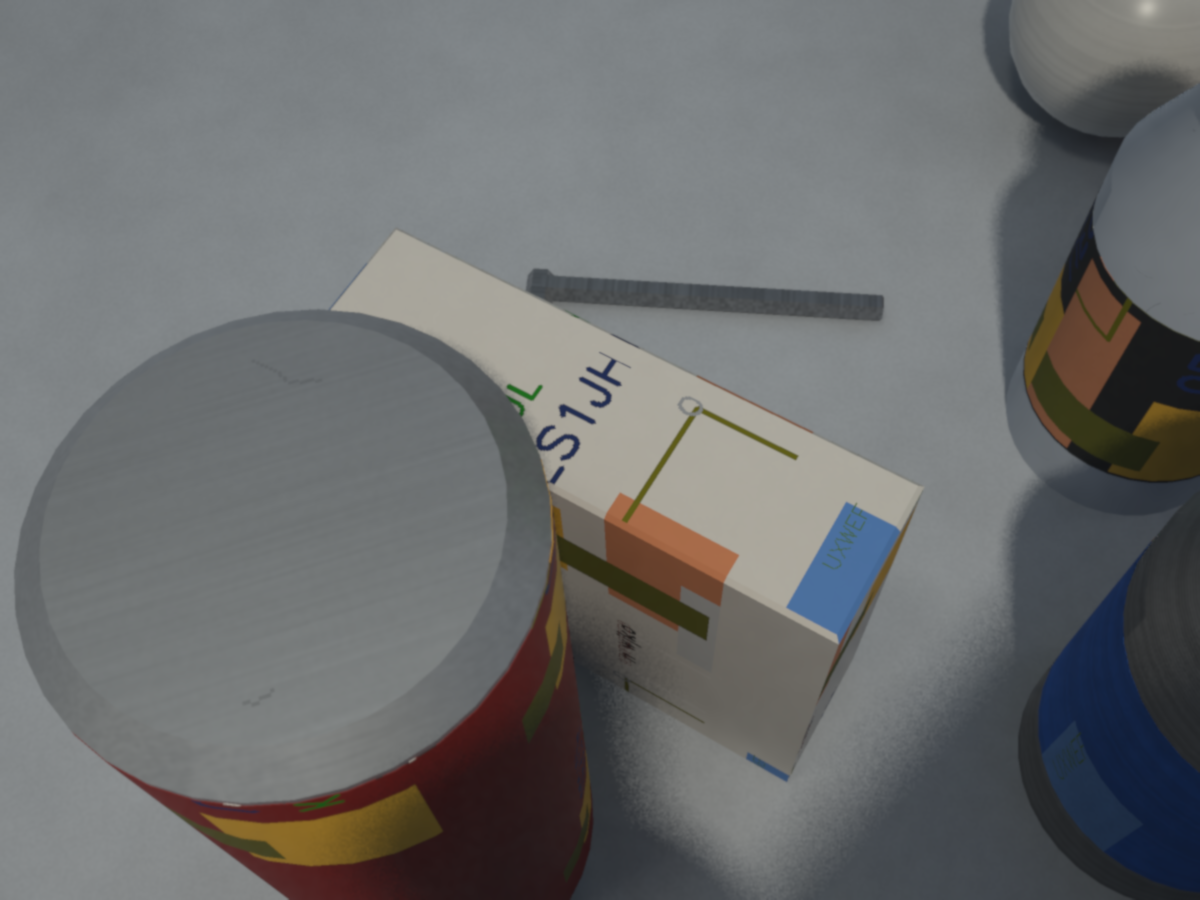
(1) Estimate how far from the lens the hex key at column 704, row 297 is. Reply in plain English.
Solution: 11.6 inches.
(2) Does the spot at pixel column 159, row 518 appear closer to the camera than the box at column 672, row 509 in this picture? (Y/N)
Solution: Y.
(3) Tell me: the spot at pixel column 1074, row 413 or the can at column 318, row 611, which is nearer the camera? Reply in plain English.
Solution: The can at column 318, row 611, it seems.
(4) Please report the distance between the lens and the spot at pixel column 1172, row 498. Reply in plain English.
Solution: Maybe 10.6 inches.
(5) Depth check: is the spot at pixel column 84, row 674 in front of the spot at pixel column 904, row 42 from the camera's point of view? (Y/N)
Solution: Y.
